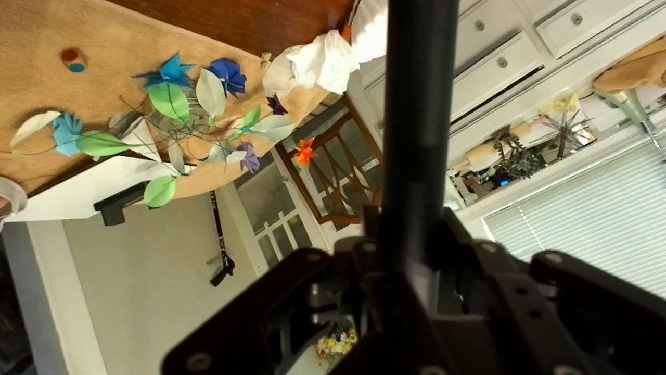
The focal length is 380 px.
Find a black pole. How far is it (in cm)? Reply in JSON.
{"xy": [422, 19], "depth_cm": 12.0}
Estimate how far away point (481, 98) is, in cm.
146.2
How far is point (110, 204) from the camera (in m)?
0.749
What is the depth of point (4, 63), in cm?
40.3
